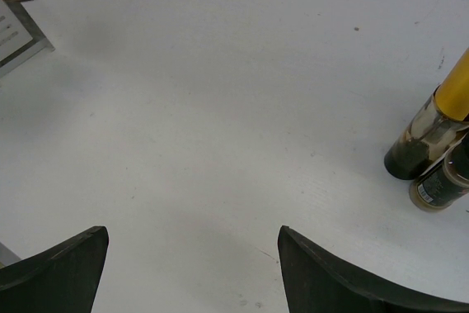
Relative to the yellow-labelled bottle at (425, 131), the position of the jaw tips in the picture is lower.
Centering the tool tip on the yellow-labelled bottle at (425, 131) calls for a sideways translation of 19.8 centimeters to the right.
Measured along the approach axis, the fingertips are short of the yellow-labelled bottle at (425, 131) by 14.1 centimeters.
